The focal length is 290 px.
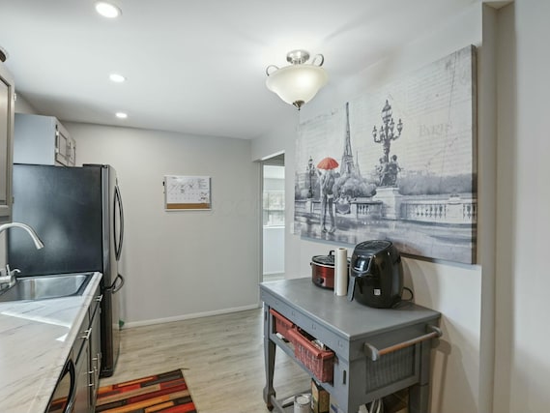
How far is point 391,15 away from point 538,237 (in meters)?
1.22

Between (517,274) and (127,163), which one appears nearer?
(517,274)

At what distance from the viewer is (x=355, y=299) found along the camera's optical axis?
5.57 feet

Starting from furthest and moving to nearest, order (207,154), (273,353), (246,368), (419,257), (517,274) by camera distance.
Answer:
(207,154) > (246,368) > (273,353) > (419,257) > (517,274)

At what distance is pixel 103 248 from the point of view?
7.61ft

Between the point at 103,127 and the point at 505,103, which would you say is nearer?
the point at 505,103

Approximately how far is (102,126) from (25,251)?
5.44 feet

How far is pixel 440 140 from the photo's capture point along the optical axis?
1506mm

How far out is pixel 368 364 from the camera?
1.39 meters

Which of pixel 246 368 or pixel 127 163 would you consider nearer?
pixel 246 368

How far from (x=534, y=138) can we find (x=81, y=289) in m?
2.62

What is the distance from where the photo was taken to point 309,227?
2413 mm

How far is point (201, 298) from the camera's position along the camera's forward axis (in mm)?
3721

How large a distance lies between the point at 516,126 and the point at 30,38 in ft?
8.25

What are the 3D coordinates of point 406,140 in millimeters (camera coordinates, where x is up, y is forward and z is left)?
(373, 1659, -742)

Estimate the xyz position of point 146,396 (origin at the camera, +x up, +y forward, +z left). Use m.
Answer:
(-1.45, 2.14, 0.99)

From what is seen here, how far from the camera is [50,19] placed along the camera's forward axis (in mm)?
1373

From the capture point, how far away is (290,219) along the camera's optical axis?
299cm

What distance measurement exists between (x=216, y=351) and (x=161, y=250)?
1390mm

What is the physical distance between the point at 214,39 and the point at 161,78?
684mm

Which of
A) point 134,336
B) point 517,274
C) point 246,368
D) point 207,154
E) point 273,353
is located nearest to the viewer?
point 517,274

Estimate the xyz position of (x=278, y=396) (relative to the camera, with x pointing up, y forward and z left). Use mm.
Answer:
(-1458, 2203, -25)

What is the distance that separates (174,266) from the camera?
140 inches
